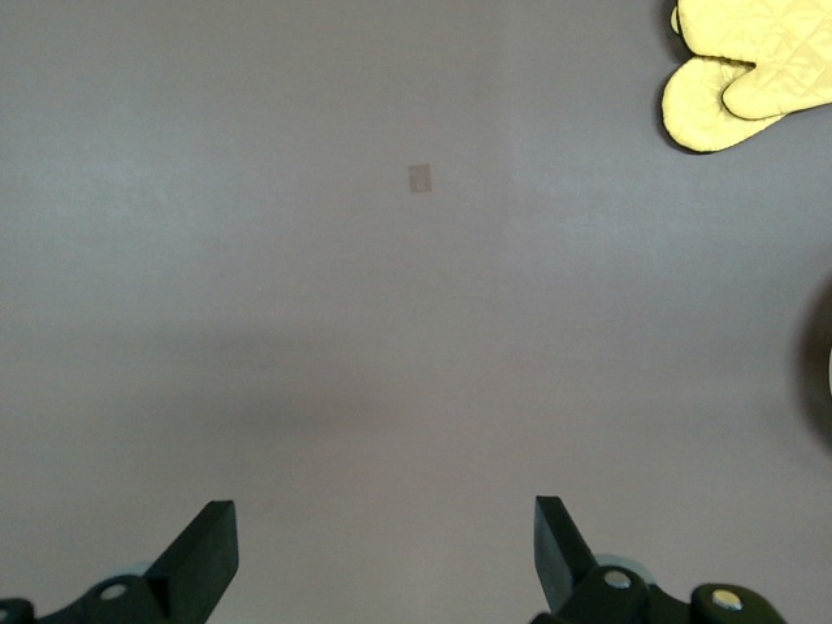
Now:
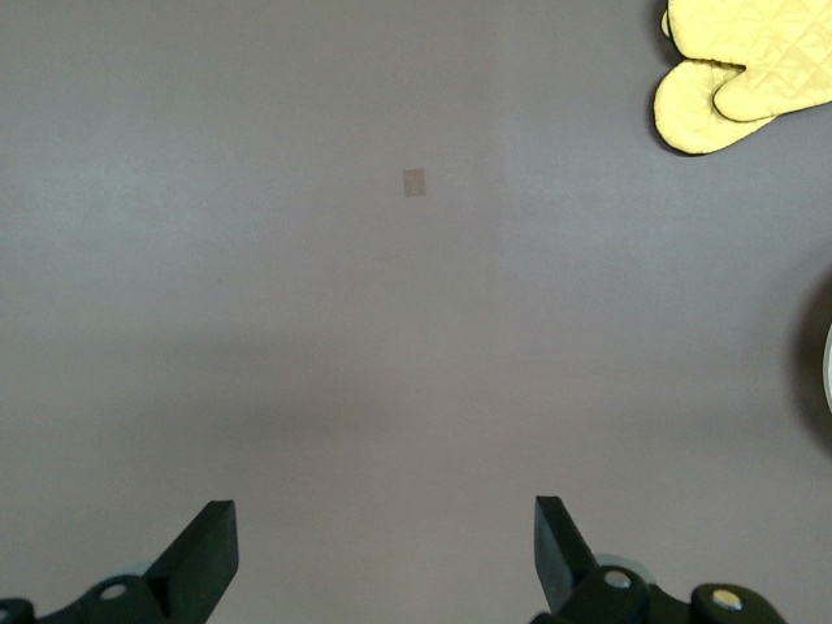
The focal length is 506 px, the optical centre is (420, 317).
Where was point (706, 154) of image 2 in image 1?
[714, 152]
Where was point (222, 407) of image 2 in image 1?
[225, 403]
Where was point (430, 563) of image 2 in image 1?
[432, 561]
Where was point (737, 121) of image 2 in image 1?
[746, 119]
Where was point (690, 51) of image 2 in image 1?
[700, 48]
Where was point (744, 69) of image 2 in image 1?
[753, 66]
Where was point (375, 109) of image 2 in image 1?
[380, 104]
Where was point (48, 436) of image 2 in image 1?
[50, 430]
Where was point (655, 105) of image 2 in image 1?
[664, 102]
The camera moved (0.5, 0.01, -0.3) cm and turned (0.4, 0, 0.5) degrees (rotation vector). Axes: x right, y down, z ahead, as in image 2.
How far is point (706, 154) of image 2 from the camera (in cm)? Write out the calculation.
In image 1: (714, 152)
Lens distortion: small
With the camera's turn undone = (714, 152) rotated by (-0.4, 0, -0.5) degrees = (712, 153)
Parallax in x = 712 − 706 = 6 px, too small to triangulate
Depth ≈ 54.8 cm
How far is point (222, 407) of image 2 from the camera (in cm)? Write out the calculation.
In image 1: (225, 403)
Lens distortion: small
With the camera's turn undone = (225, 403) rotated by (-0.4, 0, -0.5) degrees = (226, 408)
Parallax in x = 226 − 222 = 4 px, too small to triangulate
Depth ≈ 60.0 cm
